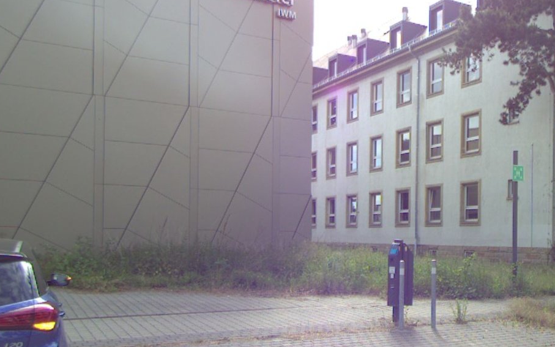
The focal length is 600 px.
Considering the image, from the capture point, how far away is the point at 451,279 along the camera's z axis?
46.6 feet

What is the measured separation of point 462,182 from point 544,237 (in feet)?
20.4

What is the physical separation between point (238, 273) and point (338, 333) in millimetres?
6191

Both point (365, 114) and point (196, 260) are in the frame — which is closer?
point (196, 260)

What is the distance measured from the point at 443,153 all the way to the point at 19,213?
22.0 meters

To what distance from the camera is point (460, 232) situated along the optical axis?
99.8 ft

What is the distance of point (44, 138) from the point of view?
57.0ft

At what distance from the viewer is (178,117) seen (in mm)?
18919

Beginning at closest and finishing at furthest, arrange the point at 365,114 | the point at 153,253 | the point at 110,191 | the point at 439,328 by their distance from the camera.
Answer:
the point at 439,328, the point at 153,253, the point at 110,191, the point at 365,114

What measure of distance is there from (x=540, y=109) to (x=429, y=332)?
20.2 m

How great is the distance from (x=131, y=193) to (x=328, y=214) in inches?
1077

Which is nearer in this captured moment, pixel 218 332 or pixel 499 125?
pixel 218 332

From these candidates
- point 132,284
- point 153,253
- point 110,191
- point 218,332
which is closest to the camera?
point 218,332

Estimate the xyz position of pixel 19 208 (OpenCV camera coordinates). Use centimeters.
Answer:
(-684, 96, 1697)

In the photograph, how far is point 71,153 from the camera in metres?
17.6

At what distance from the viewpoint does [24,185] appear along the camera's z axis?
17.1 metres

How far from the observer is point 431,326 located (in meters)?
9.52

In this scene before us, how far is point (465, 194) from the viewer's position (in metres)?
31.1

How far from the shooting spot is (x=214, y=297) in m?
12.5

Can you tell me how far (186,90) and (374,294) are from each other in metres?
9.14

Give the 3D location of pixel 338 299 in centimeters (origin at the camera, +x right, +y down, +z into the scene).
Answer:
(129, 252, 1234)

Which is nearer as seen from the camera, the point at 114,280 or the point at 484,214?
the point at 114,280

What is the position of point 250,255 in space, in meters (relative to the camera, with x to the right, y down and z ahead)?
(-0.68, 2.07, 15.84)
